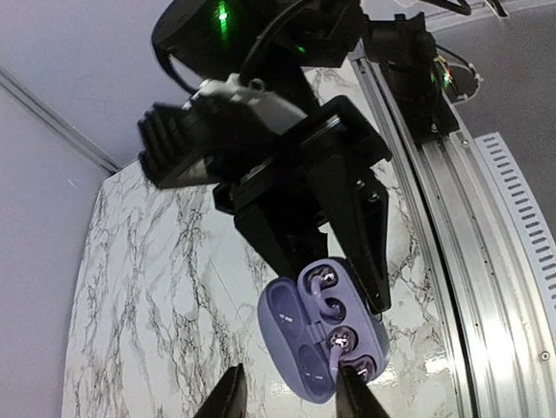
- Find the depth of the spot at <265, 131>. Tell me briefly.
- The distance from the camera to the spot at <265, 131> is 13.5 centimeters.
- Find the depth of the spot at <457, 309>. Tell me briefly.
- The distance from the camera to the spot at <457, 309> is 28.7 centimeters.
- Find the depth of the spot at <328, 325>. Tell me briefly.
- The distance from the camera to the spot at <328, 325> is 14.0 centimeters.
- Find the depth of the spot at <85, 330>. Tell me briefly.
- The distance from the camera to the spot at <85, 330> is 55.1 centimeters.
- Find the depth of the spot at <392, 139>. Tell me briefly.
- The distance from the camera to the spot at <392, 139> is 42.5 centimeters.
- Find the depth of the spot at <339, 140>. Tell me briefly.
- The distance from the camera to the spot at <339, 140> is 15.5 centimeters.
